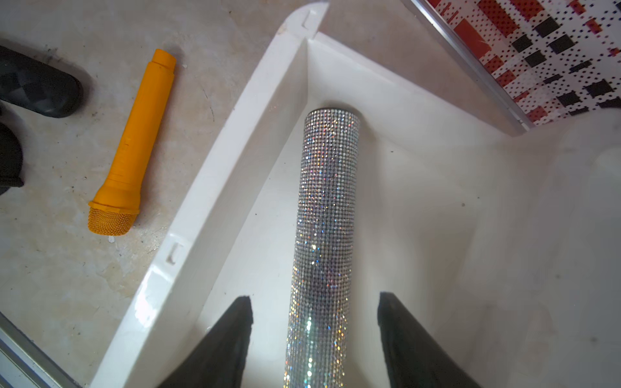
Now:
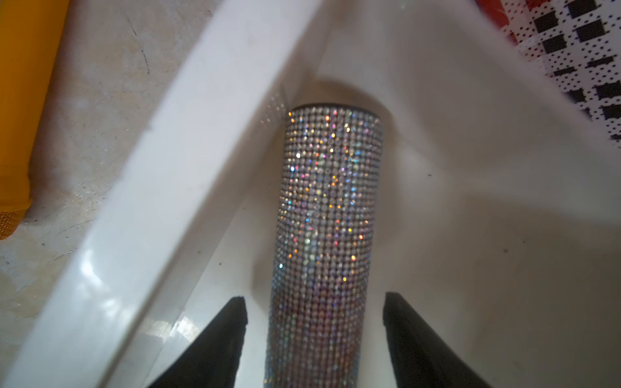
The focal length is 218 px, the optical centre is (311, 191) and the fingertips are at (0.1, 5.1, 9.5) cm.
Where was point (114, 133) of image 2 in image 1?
[191, 162]
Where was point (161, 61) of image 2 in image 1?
[221, 112]
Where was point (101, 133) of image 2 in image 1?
[182, 162]
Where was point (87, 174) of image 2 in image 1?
[172, 191]
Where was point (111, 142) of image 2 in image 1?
[188, 168]
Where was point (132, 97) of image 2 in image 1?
[203, 137]
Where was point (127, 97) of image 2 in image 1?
[200, 137]
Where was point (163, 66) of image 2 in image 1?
[223, 115]
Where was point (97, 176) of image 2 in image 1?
[178, 192]
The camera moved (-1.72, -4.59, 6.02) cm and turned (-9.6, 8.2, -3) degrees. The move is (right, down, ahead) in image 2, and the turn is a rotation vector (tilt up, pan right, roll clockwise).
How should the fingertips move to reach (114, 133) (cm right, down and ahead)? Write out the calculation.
Match in image 1: (191, 162)
Lens distortion: small
Without the rotation = (191, 162) rotated by (9.6, -8.2, 3) degrees = (143, 110)
Disparity in x = 143 - 114 = 29 px
Pixels from centre = 143 - 311 = -168 px
Depth = (focal length · move right - pixels from centre · move ahead) / disparity = (218 · (-1.72) - (-168) · 6.02) / 29 = (-374.96 - (-1011.36)) / 29 = 636.4 / 29 = 21.9 cm
Right of the camera ≈ -19.9 cm
Down from the camera ≈ -5.5 cm
From the fingertips = (right, down, depth) - fingertips = (-19.9, -5.5, 21.9) - (0.1, 5.1, 9.5) = (-20.0, -10.6, 12.4) cm
Between the fingers? no
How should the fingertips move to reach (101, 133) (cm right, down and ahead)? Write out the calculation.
Match in image 1: (182, 162)
Lens distortion: small
Without the rotation = (182, 162) rotated by (9.6, -8.2, 3) degrees = (132, 109)
Disparity in x = 132 - 101 = 31 px
Pixels from centre = 132 - 311 = -179 px
Depth = (focal length · move right - pixels from centre · move ahead) / disparity = (218 · (-1.72) - (-179) · 6.02) / 31 = (-374.96 - (-1077.58)) / 31 = 702.62 / 31 = 22.7 cm
Right of the camera ≈ -22.1 cm
Down from the camera ≈ -5.7 cm
From the fingertips = (right, down, depth) - fingertips = (-22.1, -5.7, 22.7) - (0.1, 5.1, 9.5) = (-22.2, -10.8, 13.2) cm
Between the fingers? no
